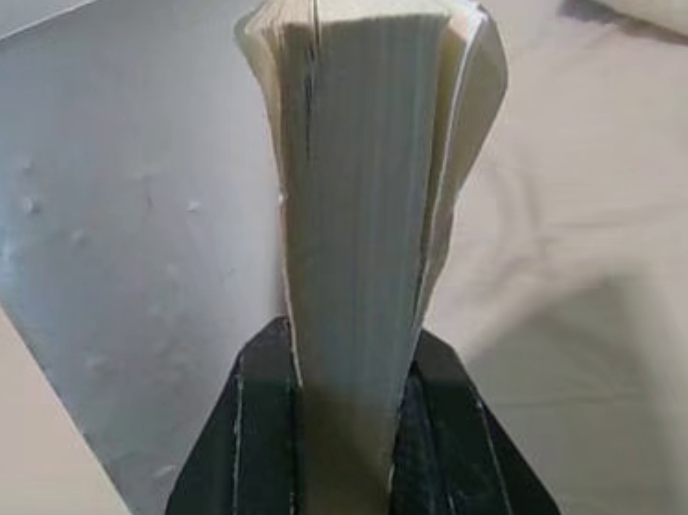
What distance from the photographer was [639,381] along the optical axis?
12.48 inches

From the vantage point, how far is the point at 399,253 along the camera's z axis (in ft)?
0.243

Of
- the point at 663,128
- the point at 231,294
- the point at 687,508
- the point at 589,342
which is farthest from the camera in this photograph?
the point at 663,128

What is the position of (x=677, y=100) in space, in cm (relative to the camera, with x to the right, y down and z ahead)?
(19.1, -9.1, 45.3)

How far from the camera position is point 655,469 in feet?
0.940

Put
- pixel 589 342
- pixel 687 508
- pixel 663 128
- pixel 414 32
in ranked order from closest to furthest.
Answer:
pixel 414 32, pixel 687 508, pixel 589 342, pixel 663 128

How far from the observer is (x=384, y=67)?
68mm

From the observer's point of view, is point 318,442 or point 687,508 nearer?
point 318,442

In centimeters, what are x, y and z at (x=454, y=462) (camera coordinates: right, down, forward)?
(1.0, 2.0, 7.4)

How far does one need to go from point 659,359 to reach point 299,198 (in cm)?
28.4

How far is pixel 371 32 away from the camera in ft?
0.220

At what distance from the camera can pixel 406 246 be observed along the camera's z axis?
7.4 cm

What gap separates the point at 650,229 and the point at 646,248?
0.54 inches

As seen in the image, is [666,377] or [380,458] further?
[666,377]

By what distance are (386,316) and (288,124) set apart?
2.2cm

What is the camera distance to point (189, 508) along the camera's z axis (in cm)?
6.8

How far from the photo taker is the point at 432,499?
7.2 centimetres

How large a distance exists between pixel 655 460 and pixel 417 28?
0.867 feet

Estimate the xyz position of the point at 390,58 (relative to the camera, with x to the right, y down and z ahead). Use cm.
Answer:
(0.4, -1.8, 6.8)

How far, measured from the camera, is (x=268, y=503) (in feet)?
0.223

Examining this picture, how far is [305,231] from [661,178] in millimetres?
373
